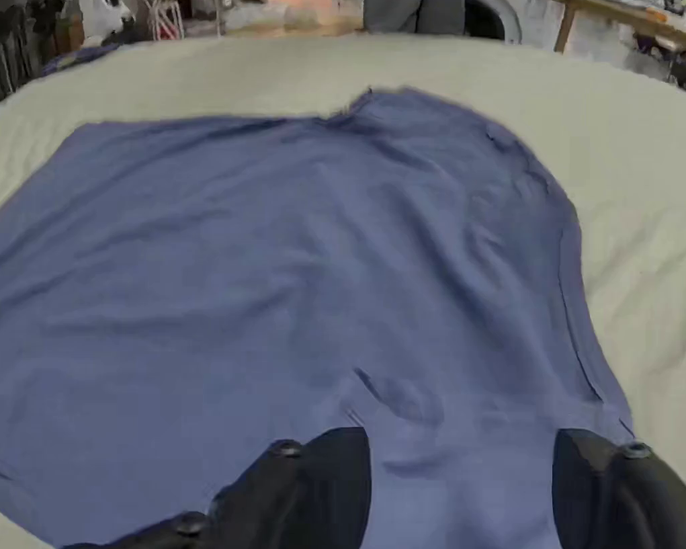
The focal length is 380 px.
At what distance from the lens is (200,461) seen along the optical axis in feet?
0.645

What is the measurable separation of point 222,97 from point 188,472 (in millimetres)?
467

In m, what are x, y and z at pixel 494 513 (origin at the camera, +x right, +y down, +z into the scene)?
(0.065, 0.118, 0.153)

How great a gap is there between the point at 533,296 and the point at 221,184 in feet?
0.952

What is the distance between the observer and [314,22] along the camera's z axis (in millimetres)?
1445

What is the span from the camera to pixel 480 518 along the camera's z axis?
153 mm

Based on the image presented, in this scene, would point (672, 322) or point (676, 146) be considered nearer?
point (672, 322)

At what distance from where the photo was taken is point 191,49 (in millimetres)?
704

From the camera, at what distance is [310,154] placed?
1.232 ft

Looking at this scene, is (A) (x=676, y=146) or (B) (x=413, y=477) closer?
(B) (x=413, y=477)

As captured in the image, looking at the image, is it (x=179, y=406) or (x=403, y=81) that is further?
(x=403, y=81)

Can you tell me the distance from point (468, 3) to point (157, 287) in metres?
1.415

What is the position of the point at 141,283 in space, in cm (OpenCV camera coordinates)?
(-15.9, 0.8, 27.9)

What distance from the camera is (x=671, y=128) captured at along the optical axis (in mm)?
448

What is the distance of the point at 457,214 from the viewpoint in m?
0.295

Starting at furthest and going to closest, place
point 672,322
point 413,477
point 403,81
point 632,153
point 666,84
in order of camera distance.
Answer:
point 666,84
point 403,81
point 632,153
point 672,322
point 413,477

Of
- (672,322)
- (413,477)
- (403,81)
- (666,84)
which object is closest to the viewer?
(413,477)

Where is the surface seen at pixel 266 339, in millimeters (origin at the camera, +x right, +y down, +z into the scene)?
(-50, 40, 244)

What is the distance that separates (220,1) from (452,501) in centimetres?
212.6

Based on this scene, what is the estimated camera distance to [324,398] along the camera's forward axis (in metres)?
0.212

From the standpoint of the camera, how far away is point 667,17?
86.7cm

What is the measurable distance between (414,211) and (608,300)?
0.560ft

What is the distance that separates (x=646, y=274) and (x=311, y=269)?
0.882ft
